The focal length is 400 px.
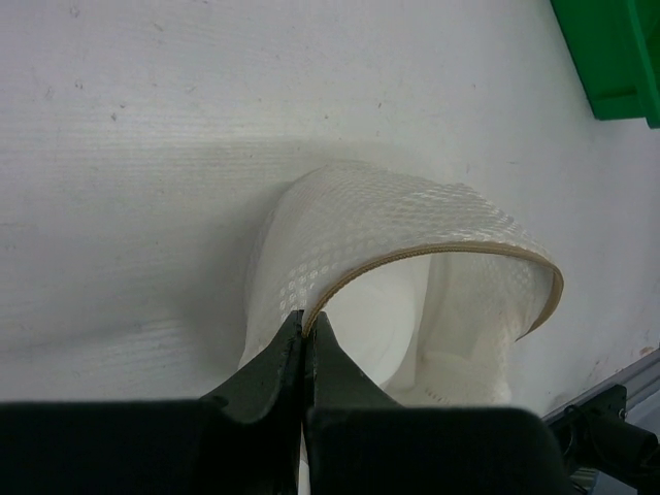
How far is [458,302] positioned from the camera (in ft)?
0.799

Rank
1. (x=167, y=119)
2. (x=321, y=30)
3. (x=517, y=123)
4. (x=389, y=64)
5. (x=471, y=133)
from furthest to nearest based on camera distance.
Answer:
(x=517, y=123), (x=471, y=133), (x=389, y=64), (x=321, y=30), (x=167, y=119)

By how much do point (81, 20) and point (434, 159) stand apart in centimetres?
23.0

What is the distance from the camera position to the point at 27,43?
16.7 centimetres

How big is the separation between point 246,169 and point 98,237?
82mm

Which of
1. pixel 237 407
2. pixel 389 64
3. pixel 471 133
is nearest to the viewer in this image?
pixel 237 407

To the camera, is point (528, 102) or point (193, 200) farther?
point (528, 102)

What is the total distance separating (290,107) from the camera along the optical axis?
0.236m

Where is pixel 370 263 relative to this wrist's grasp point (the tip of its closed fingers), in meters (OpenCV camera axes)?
(0.019, -0.020, -0.020)

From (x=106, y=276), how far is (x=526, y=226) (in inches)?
13.72

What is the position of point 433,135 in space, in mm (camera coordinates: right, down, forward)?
(73, -87, 302)

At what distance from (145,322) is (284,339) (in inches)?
4.97

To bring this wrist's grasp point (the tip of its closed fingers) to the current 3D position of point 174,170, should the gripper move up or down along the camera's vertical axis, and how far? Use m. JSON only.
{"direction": "up", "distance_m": 0.065}

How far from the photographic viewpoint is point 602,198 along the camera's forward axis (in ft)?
1.514

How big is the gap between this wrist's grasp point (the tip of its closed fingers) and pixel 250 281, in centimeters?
8.8

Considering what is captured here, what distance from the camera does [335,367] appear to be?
9.1 cm

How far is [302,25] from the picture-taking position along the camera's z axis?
0.235m

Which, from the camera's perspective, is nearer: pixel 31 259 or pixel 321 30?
pixel 31 259

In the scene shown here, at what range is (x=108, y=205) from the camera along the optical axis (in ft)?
0.622

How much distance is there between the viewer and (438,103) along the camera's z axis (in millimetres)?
302

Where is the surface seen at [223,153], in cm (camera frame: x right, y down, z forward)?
(-6.1, -5.3, 21.7)

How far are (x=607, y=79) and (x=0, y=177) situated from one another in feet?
1.584

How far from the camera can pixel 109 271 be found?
0.633ft

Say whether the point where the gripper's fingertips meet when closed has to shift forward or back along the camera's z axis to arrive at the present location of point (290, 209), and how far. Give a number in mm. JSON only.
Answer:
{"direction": "forward", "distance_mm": 62}

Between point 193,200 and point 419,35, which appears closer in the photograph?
point 193,200

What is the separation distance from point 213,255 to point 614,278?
0.502 meters

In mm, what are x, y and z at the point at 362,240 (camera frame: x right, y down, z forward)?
(9, -4, 142)
